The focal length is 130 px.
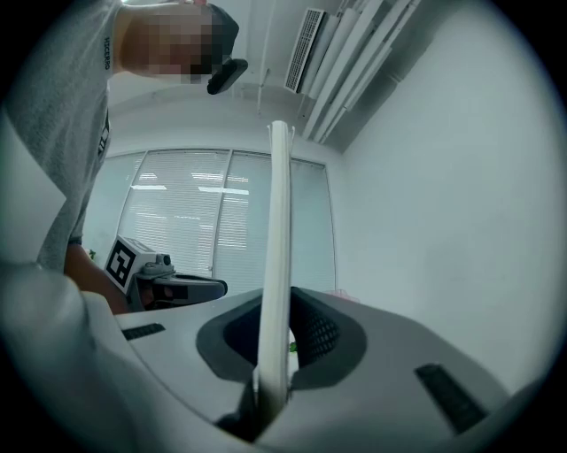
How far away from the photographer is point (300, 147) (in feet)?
4.726

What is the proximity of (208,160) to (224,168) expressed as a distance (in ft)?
0.685

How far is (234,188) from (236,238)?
1.525 feet

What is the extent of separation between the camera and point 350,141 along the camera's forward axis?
1.406 meters

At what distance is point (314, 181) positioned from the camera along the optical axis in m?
1.378

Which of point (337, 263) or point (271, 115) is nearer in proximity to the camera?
point (337, 263)

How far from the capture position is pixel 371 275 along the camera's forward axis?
40.71 inches

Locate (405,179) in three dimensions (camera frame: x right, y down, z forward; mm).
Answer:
(896, -334, 757)

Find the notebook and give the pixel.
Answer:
(278, 249)

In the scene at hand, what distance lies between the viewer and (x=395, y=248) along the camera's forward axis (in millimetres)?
841

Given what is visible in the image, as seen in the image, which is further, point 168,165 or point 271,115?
point 271,115

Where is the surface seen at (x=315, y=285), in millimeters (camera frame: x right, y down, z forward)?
(283, 540, 1105)

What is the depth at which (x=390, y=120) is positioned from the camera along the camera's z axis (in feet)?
2.550

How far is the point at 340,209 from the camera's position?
1349mm

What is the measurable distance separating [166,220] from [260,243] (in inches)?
33.67

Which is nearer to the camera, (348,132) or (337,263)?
(337,263)

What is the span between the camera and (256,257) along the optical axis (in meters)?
1.058

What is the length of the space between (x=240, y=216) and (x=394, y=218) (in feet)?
4.123
